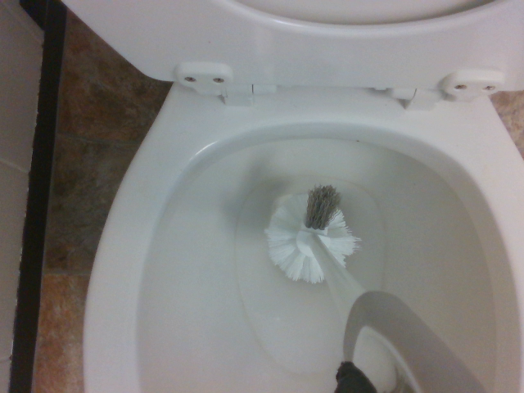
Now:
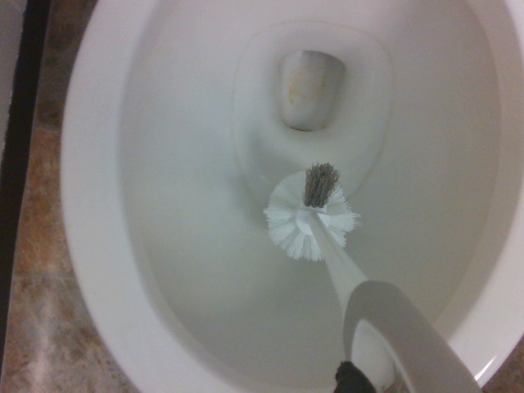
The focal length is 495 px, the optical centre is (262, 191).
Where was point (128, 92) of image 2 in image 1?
[144, 298]
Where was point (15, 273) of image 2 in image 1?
out of view
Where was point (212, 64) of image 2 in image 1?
[215, 228]
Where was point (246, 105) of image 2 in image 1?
[249, 253]
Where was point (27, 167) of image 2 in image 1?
[38, 314]
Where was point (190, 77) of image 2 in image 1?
[196, 248]
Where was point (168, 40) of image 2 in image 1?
[175, 230]
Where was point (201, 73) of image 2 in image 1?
[206, 240]
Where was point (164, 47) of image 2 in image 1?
[172, 238]
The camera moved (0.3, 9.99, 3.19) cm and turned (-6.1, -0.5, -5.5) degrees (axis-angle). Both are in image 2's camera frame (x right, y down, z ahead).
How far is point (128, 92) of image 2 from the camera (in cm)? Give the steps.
Match in image 1: (144, 298)
Lens distortion: small
Corrected for the turn = (144, 298) rotated by (6.1, 0.5, 5.5) degrees = (143, 232)
Parallax in y = 232 − 92 = 140 px
Pixels from centre = 232 − 191 = 41 px
Depth = (focal length × move down − pixels from centre × move ahead) / parallax = (495 × 9.99 − 41 × 3.19) / 140 = (4945.05 − 130.79) / 140 = 4814.26 / 140 = 34.4 cm
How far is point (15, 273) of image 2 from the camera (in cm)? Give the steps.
Match in image 1: out of view, so can't triangulate
Estimated depth ≈ 69.4 cm
